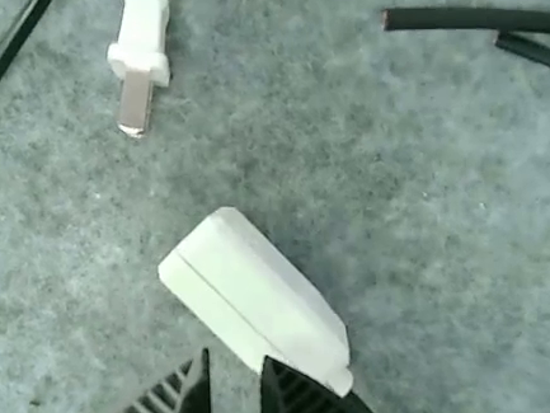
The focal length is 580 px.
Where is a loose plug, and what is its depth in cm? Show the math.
Position in the image: (137, 54)
Opposite edges: (107, 53), (165, 52)
Apparent size = √((165 - 107)² + (53 - 52)²) = 58 px
Actual size ≈ 1.2 cm
Distance = focal length × actual size / apparent size = 580 × 1.2 / 58 = 12.0 cm
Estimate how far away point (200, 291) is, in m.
0.120
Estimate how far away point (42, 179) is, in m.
0.138
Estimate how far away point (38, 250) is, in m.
0.140
